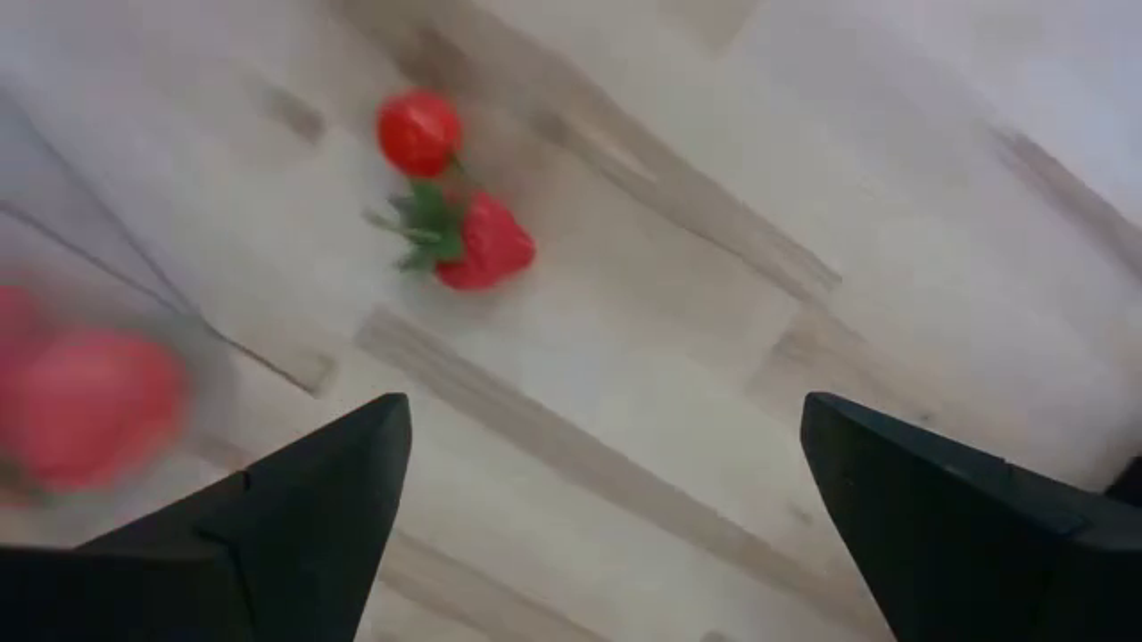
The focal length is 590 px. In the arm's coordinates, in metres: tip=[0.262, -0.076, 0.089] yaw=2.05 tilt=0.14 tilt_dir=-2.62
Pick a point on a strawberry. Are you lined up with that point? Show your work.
Strawberry: pixel (482, 245)
Going straight down, the gripper lands at: (599, 309)
Error right in the image ≈ -0.036 m
Error up in the image ≈ 0.026 m
Image right, in the arm's axes = (cos(yaw), sin(yaw)) = (cos(2.05), sin(2.05)) = (-0.461, 0.887)
Image up, in the arm's axes = (-sin(yaw), cos(yaw)) = (-0.887, -0.461)
Move = error right · image right + error up · image up = -0.036 · (-0.461, 0.887) + 0.026 · (-0.887, -0.461) = (-0.006, -0.044) m
Target = tip + move = (0.262, -0.076) + (-0.006, -0.044) = (0.256, -0.120) m
Distance to move = √((-0.006)² + (-0.044)²) = 0.044 m
Lined up (within 0.02 m)? 0.044 ≥ 0.02, so no
